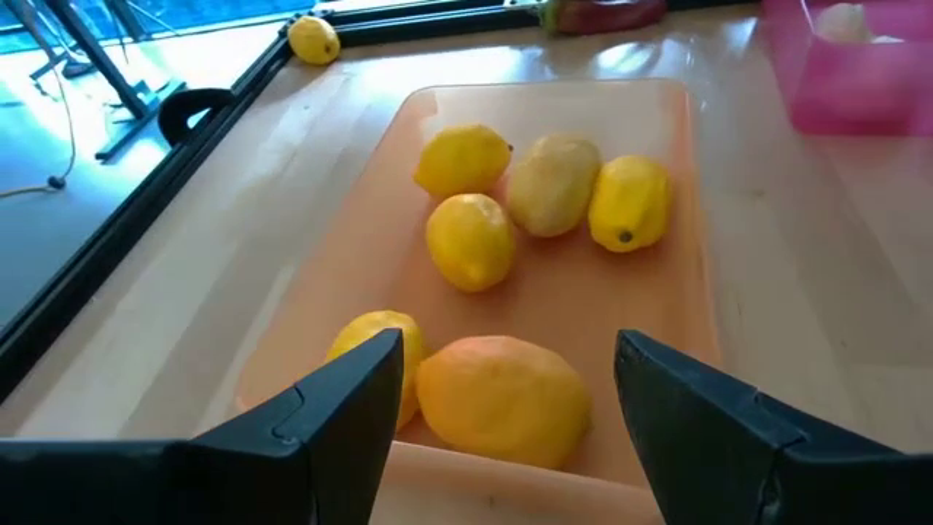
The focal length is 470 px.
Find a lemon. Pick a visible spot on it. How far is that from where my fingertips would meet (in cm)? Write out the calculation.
Where the fingertips would meet: at (514, 350), depth ~ 11.0 cm
Lemon: at (468, 232), depth ~ 25.7 cm
Ahead = object depth - fingertip depth = 25.7 - 11.0 = 14.7 cm
Right of the fingertips ~ -1.1 cm
Down from the fingertips ~ -3.8 cm
Distance = sqrt(ahead**2 + right**2 + down**2) = sqrt(14.7**2 + (-1.1)**2 + (-3.8)**2) = 15.2 cm
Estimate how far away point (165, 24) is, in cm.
339.0
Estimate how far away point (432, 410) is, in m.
0.20
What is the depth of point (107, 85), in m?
3.06
